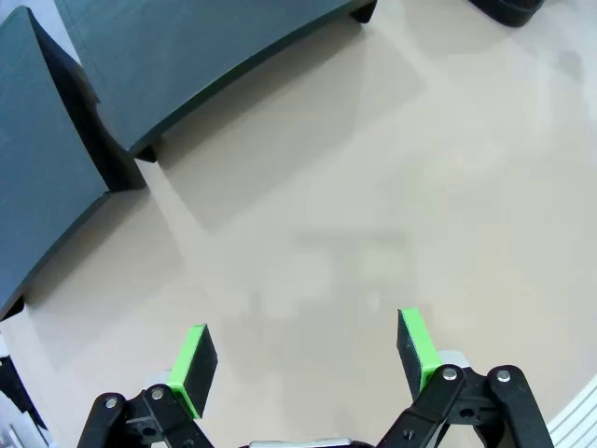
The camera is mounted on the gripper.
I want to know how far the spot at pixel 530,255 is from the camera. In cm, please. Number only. 22.4
